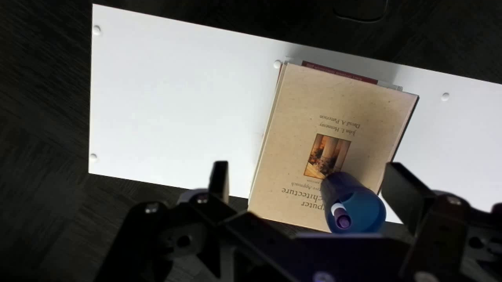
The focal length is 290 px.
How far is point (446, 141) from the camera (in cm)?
52.3
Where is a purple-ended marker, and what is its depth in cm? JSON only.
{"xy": [339, 212], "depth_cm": 33.6}
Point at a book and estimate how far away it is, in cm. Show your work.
Position in the image: (339, 118)
Edge pixels: (313, 228), (351, 77)
Size in pixels = √((351 - 313)² + (228 - 77)²) = 156 px
Real size ≈ 24.1 cm
Depth = focal length × real size / size in pixels = 290 × 24.1 / 156 = 44.8 cm
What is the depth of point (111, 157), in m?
0.529
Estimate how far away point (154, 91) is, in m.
0.494
